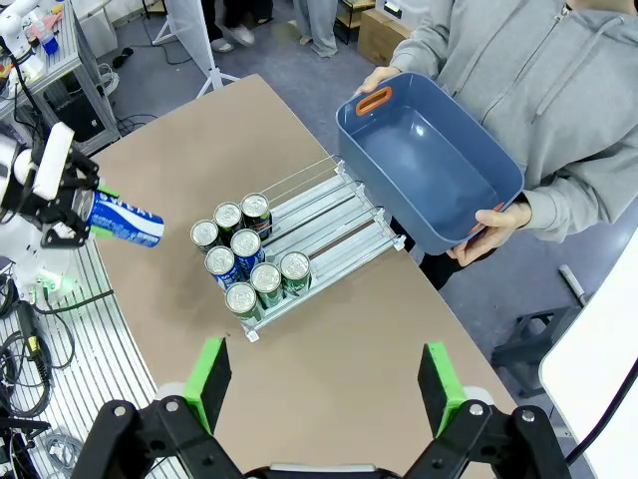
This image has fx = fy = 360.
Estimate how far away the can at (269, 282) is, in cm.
58.3
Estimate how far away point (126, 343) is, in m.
0.787
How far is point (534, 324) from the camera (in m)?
1.575
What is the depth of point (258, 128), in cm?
87.8
